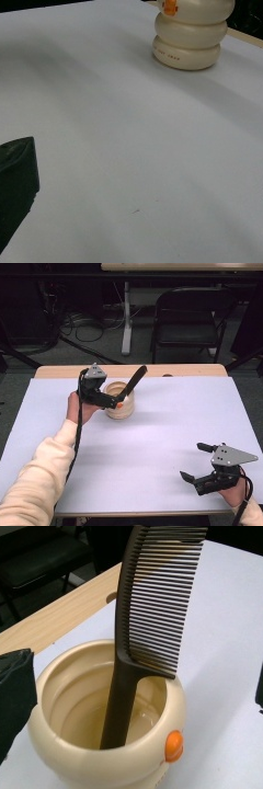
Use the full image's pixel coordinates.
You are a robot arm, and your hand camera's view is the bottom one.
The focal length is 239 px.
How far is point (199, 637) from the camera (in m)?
0.313
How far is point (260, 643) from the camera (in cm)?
30.4
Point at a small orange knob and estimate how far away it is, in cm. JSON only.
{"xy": [174, 743], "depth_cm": 13.2}
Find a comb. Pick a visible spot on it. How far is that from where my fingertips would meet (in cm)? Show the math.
Where the fingertips would meet: at (150, 661), depth: about 11.2 cm
Comb: at (146, 619), depth: about 14.3 cm
Forward = object depth - fingertip depth = 14.3 - 11.2 = 3.1 cm
Right of the fingertips: about 0.0 cm
Down from the fingertips: about -2.5 cm
Straight-line distance = sqrt(forward^2 + right^2 + down^2) = sqrt(3.1^2 + 0.0^2 + (-2.5)^2) = 4.0 cm
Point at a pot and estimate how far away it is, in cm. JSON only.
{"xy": [95, 761], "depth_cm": 12.3}
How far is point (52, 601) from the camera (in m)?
1.457
